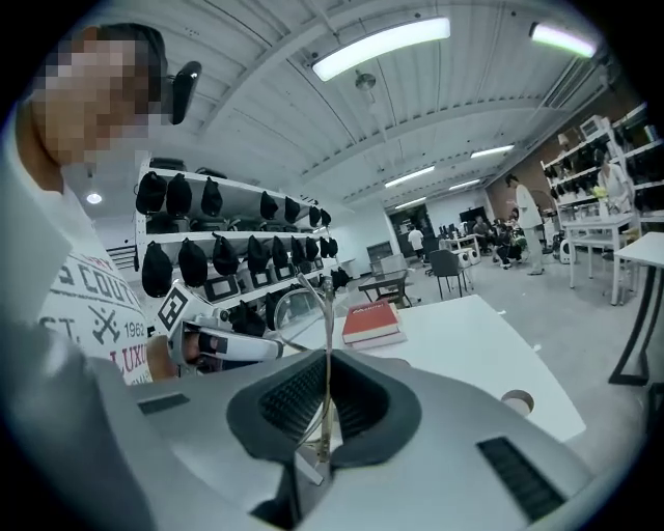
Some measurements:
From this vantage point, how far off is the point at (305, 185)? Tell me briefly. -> Roughly 8.9 ft.
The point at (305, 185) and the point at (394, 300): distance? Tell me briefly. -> Close to 8.3 ft.
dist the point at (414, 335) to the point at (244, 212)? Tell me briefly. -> 5.4 ft
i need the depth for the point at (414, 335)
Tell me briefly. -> Looks like 1.4 ft.
